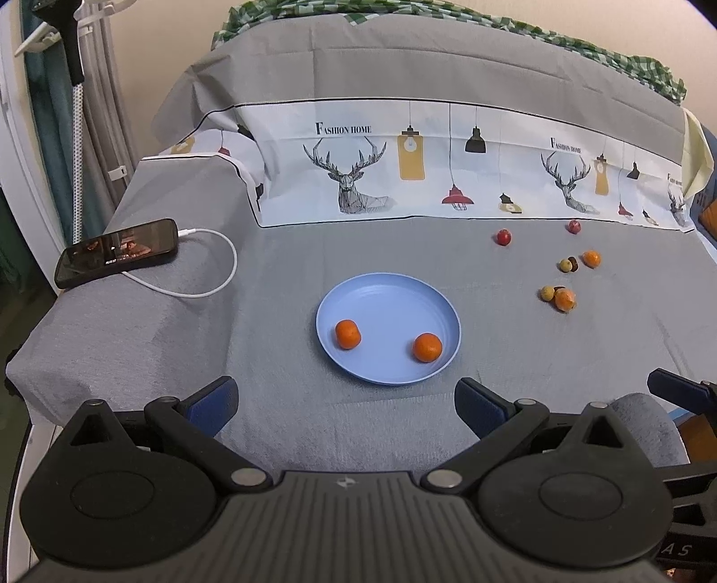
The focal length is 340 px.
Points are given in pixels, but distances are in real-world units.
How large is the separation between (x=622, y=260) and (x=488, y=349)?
495 mm

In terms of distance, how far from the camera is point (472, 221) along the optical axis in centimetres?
66.4

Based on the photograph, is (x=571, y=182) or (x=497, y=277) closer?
(x=497, y=277)

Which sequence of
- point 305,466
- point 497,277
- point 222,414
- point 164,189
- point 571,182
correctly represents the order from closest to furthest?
point 222,414 < point 305,466 < point 164,189 < point 497,277 < point 571,182

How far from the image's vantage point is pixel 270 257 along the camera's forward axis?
1.901 ft

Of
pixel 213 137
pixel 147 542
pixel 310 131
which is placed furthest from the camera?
pixel 310 131

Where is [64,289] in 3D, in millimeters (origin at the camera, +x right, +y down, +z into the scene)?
(-327, -12, 279)

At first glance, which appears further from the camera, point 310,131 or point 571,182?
point 571,182

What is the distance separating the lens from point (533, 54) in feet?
1.883

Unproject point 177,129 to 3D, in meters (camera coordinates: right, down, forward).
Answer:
(-0.421, -0.416, 0.661)

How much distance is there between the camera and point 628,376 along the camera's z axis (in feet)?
1.242

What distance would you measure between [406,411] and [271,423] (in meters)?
0.158

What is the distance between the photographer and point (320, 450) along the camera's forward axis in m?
0.342

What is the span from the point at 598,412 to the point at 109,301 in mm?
381

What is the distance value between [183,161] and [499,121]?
0.704 metres

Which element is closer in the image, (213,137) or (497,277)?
(497,277)

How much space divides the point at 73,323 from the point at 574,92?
1.119 meters

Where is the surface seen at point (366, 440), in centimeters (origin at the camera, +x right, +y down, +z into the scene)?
(2.0, 15.8, 35.1)

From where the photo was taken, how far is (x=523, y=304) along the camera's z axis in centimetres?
49.7

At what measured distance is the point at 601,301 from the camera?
494 mm

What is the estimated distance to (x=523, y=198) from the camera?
0.726 meters

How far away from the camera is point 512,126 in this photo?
26.51 inches

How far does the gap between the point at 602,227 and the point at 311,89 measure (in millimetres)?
799
